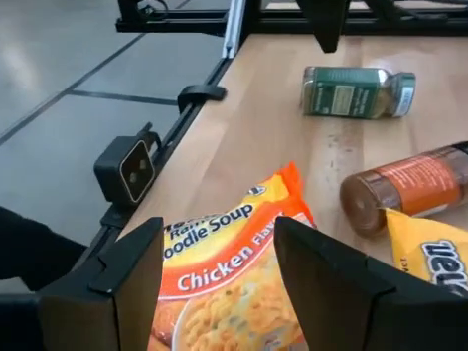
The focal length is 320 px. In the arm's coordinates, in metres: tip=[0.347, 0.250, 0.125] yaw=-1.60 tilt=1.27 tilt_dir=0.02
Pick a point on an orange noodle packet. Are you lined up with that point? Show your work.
Orange noodle packet: pixel (231, 281)
Spot straight below the gripper: (232, 337)
Error right in the picture ≈ 0.002 m
Error up in the picture ≈ 0.023 m
Picture right, in the arm's axes = (cos(yaw), sin(yaw)) = (cos(-1.60), sin(-1.60)) = (-0.029, -1.000)
Picture up, in the arm's axes = (-sin(yaw), cos(yaw)) = (1.000, -0.029)
Move = error right · picture right + error up · picture up = 0.002 · (-0.029, -1.000) + 0.023 · (1.000, -0.029) = (0.023, -0.003) m
Target = tip + move = (0.347, 0.250) + (0.023, -0.003) = (0.370, 0.247) m
Distance to move = √(0.023² + (-0.003)²) = 0.023 m
Lined up (within 0.02 m)? 0.023 ≥ 0.02, so no
